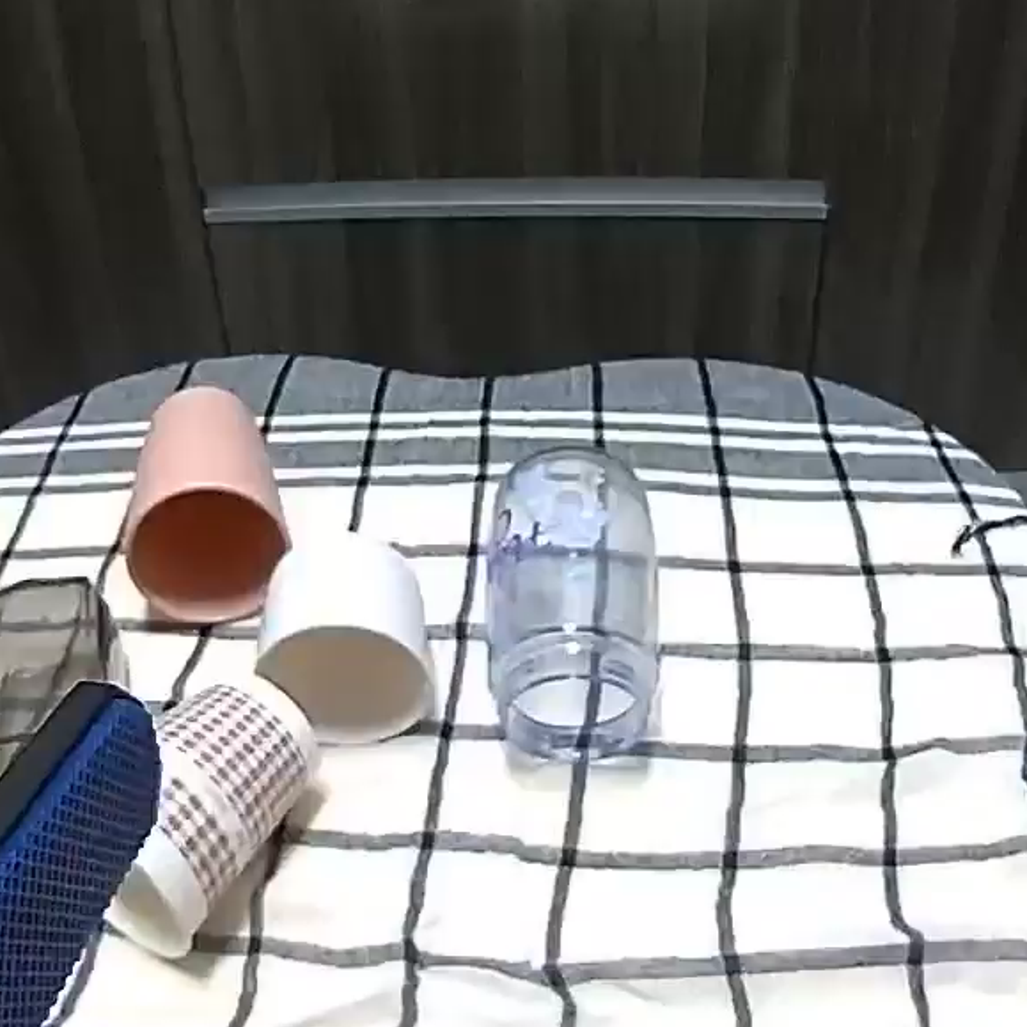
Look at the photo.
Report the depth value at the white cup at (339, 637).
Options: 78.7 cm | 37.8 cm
37.8 cm
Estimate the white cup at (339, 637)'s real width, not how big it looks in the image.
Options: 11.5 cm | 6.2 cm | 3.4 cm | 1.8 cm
6.2 cm
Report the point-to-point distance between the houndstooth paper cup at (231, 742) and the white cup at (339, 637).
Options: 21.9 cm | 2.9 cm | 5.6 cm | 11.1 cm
5.6 cm
